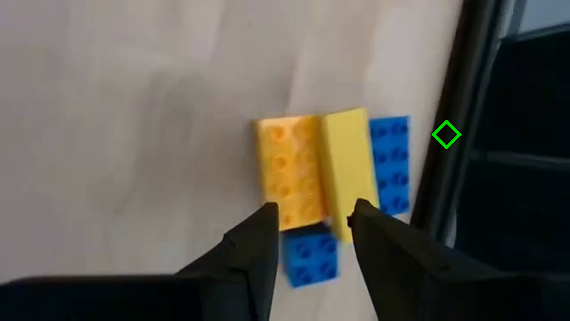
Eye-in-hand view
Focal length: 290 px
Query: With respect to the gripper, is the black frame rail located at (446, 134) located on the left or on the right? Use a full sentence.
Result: Compared with the jaws, the black frame rail located at (446, 134) is off to the right.
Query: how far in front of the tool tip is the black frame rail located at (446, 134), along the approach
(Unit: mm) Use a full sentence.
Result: In the gripper's forward direction, the gap from the tips to the black frame rail located at (446, 134) measures 96 mm.
